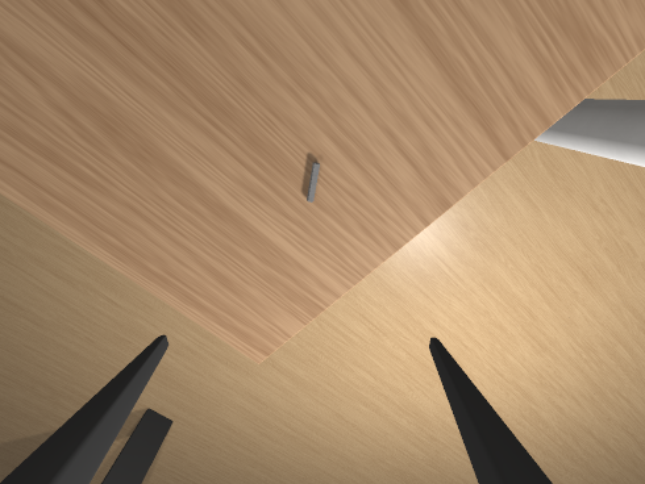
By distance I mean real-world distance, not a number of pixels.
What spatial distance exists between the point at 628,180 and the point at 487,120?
1125 mm

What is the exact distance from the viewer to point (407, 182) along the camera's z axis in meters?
0.382

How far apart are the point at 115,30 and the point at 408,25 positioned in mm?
311

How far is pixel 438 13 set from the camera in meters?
0.307

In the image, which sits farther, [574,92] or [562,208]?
[562,208]

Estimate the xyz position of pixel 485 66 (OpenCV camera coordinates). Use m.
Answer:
(0.173, -0.186, 0.324)

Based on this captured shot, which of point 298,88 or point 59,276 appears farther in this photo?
point 59,276

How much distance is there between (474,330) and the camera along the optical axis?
4.500 feet

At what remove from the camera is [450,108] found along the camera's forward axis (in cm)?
34.3

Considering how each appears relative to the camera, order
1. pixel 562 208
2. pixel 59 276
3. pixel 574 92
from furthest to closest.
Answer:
pixel 59 276, pixel 562 208, pixel 574 92

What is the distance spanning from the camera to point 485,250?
1.194 meters

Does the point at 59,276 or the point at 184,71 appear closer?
the point at 184,71

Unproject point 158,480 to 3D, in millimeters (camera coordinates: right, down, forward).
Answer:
(-1144, 1676, 2102)

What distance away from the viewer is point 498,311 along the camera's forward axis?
1317 mm

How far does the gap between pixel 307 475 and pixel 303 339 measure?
1.185 meters

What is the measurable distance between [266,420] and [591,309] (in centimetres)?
171.5

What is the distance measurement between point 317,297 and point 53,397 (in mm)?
2181

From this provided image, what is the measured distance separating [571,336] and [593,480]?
1262 mm

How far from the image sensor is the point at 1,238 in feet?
4.253

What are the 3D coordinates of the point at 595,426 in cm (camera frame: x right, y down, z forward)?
(147.7, 100.1, 161.1)

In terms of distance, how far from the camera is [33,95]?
36.2cm

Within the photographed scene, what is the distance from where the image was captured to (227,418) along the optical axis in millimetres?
1754

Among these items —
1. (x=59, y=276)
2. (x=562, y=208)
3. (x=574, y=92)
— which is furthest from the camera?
(x=59, y=276)
